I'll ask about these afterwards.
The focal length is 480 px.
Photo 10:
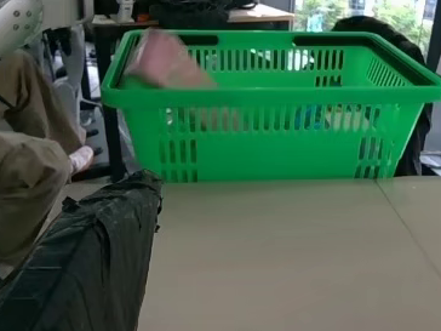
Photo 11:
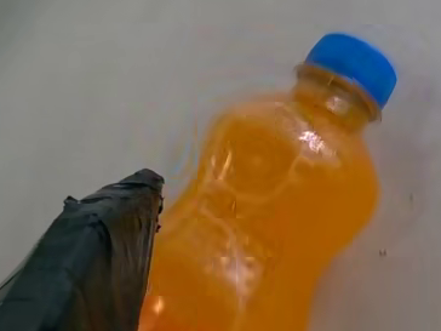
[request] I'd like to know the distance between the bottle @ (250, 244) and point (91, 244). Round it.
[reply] 0.06 meters
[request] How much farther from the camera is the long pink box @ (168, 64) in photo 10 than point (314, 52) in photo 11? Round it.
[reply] 0.46 meters
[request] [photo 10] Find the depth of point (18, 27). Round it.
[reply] 0.42 meters
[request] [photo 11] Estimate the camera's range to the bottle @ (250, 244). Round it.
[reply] 0.12 meters
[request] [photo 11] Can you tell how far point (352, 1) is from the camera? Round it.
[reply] 0.18 meters
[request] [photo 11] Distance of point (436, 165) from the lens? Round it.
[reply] 0.14 meters
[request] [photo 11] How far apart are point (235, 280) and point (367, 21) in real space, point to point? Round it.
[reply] 0.11 meters
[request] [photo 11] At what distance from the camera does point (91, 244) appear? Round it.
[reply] 0.07 meters
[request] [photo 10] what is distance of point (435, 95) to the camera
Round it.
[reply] 0.55 meters
